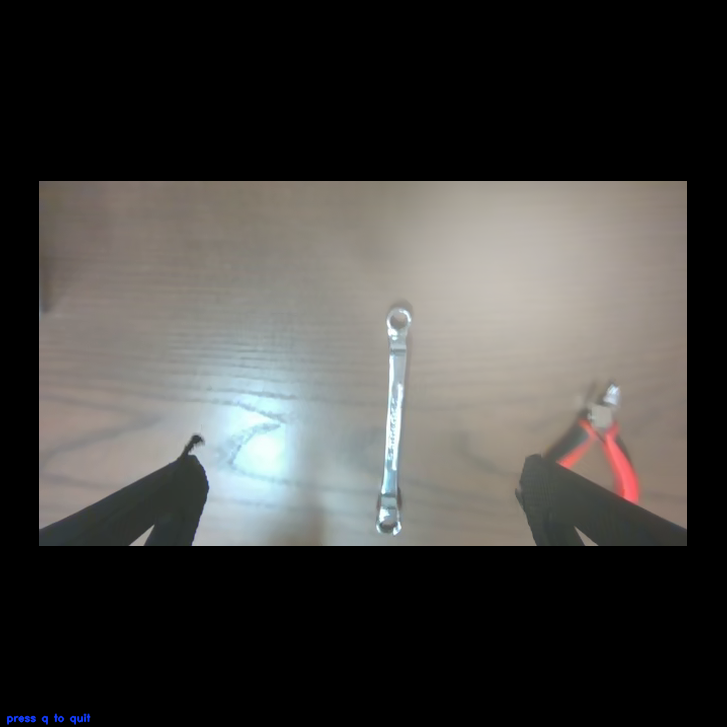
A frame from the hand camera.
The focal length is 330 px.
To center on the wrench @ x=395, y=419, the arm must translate right.
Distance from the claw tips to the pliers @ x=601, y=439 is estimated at 215 mm.
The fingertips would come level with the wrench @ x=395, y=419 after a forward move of 116 mm.
